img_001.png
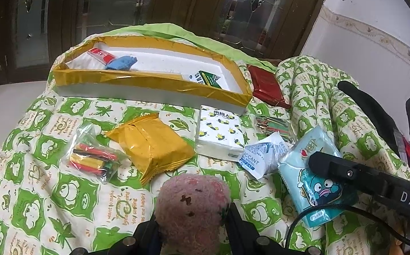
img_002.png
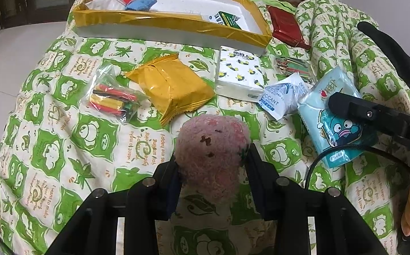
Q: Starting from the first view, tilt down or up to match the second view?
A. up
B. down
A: B. down
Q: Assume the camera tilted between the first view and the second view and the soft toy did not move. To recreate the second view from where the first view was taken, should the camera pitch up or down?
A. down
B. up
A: A. down
